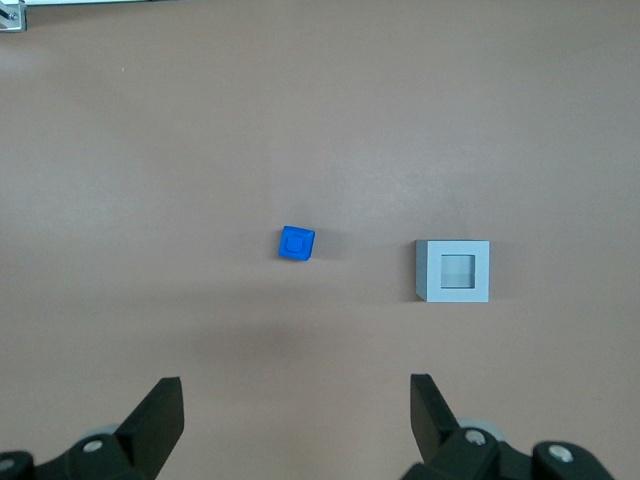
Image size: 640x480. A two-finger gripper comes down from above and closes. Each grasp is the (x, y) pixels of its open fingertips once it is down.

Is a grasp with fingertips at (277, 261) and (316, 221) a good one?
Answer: Yes

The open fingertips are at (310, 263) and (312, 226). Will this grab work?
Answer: Yes

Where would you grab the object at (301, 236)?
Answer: [[276, 238], [319, 247]]

